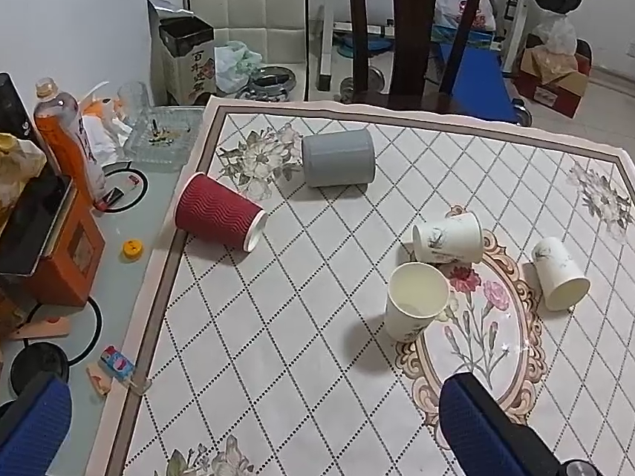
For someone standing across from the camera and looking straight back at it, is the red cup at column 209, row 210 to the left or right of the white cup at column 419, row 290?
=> right
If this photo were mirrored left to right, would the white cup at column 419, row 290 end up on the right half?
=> no
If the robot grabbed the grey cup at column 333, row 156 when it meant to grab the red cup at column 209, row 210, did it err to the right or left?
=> right
